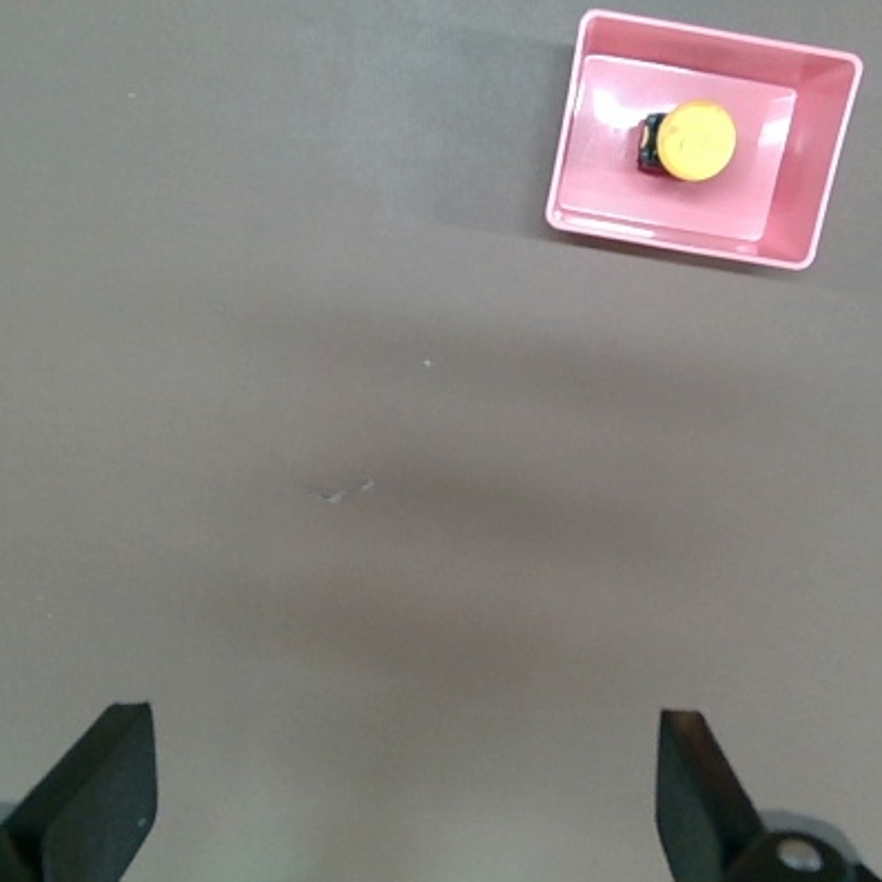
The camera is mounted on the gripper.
Estimate the yellow button's real width, not how big it looks in the image. (in centimetres) A rough figure will do. Reply in plain English.
It measures about 4 centimeters.
Tell me how far it is between the pink bin @ (x=787, y=94) and the yellow button @ (x=699, y=129). (in centimetres) A rough figure will do. Reply in plain English.
Just about 11 centimeters.
Distance of the yellow button from the lens in centimetres? A rough figure will do. Reply in plain English.
The depth is 43 centimeters.
